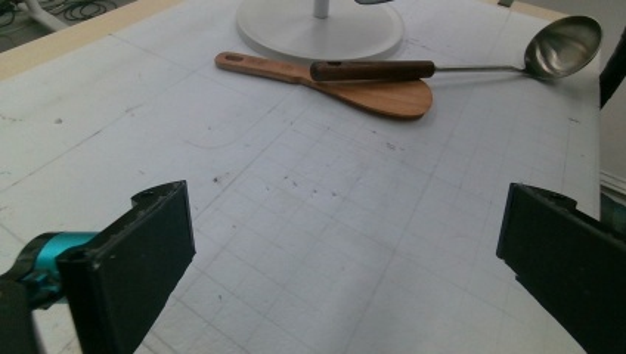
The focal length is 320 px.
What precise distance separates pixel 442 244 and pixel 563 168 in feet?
0.478

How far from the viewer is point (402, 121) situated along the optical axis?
0.965ft

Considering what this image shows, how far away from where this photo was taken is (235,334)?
172 mm

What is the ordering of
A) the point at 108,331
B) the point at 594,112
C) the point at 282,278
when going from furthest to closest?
the point at 594,112 > the point at 282,278 > the point at 108,331

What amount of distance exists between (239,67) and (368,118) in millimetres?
140

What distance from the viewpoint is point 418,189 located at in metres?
0.244

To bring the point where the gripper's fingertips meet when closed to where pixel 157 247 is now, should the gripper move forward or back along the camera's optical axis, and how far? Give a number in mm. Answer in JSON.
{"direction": "back", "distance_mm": 36}

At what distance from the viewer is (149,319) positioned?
2.89 inches

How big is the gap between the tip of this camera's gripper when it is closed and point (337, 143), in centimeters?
16.2

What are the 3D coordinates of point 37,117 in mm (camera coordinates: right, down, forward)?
(-234, -50, 271)

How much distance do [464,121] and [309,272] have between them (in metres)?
0.210

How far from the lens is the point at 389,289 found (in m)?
0.192

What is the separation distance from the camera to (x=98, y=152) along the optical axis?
249 mm

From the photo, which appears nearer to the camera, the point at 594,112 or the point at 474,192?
the point at 474,192

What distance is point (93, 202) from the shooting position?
0.719 feet

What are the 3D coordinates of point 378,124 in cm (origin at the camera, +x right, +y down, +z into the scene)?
(6.1, -4.6, 29.0)

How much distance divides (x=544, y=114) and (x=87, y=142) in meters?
0.418

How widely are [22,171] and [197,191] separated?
0.130 m

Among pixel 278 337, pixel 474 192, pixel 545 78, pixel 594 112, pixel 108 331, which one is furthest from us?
pixel 545 78

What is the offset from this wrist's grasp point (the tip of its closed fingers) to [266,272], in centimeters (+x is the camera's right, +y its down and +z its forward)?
(-3.8, 5.2, 8.3)

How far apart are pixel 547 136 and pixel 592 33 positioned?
13.5 centimetres

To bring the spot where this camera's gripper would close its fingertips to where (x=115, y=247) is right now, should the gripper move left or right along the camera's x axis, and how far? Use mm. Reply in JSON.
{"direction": "left", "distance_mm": 49}

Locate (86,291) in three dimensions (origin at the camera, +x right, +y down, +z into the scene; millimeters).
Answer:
(-41, 21, 57)

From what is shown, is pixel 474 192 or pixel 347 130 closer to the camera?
pixel 474 192

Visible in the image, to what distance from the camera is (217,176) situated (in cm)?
24.1

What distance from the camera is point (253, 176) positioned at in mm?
243
